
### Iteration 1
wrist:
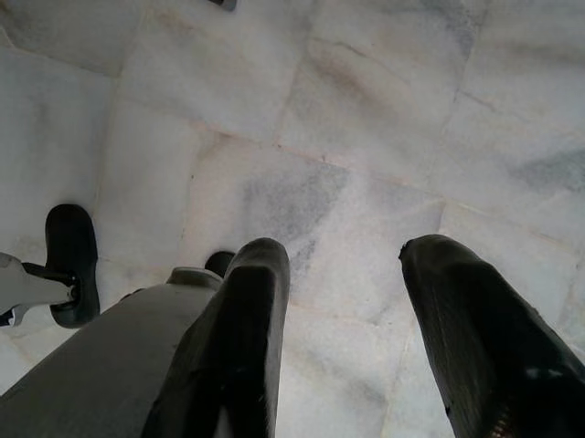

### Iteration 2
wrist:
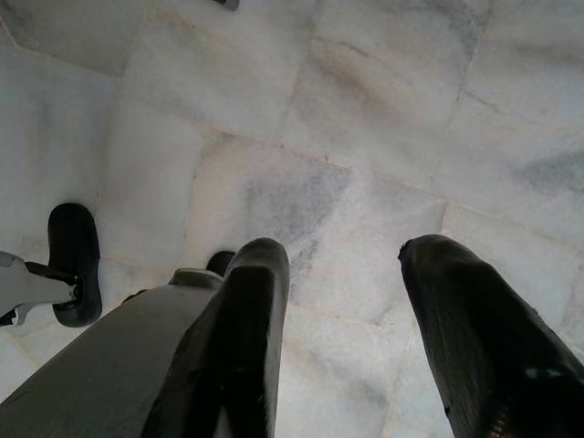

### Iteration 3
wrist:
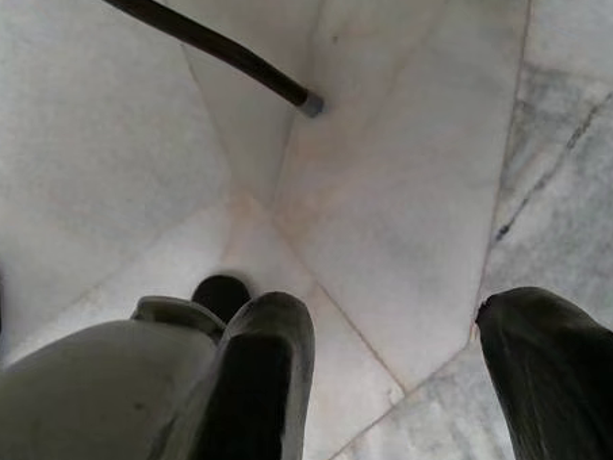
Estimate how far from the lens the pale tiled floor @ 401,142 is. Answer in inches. 24.7 in
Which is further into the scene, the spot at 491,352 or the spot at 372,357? the spot at 372,357
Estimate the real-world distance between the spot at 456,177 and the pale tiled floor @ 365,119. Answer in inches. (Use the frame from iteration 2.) 7.6 in
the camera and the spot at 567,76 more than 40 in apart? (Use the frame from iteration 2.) no
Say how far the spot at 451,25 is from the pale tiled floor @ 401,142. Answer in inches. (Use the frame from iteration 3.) 5.8 in
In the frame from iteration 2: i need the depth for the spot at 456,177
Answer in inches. 25.8 in
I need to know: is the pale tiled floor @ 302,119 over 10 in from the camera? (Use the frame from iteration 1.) yes
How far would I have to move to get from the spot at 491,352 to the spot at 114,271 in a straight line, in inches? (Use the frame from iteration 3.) 22.3 in
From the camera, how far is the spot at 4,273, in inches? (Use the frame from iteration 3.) 23.5 in
